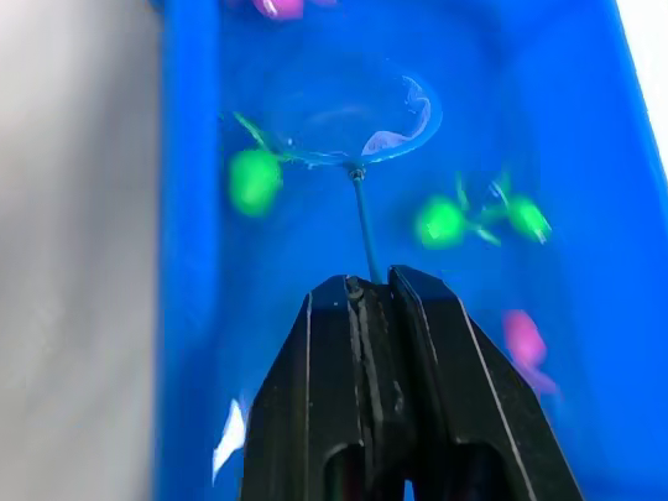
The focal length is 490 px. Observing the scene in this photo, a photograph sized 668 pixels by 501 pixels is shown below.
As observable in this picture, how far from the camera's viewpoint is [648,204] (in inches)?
7.45

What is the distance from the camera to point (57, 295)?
0.145 metres

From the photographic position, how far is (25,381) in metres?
0.135

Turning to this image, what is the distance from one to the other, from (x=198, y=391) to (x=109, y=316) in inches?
2.68

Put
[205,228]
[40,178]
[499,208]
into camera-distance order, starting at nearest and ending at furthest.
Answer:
[205,228], [40,178], [499,208]

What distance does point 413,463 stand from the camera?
0.063m

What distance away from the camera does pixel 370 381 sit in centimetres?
6.4

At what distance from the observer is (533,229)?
0.709 feet

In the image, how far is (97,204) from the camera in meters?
0.156

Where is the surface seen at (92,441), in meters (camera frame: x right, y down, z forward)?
(-0.068, 0.054, 0.137)

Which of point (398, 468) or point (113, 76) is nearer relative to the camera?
point (398, 468)

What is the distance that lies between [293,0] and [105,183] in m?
0.103

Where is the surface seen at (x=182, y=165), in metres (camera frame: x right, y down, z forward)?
(-0.034, -0.019, 0.108)

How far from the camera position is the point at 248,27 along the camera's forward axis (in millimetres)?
185

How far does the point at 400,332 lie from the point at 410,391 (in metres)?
0.010

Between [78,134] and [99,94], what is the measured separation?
0.054ft

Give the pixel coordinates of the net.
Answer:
(345, 120)

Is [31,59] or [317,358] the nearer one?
[317,358]
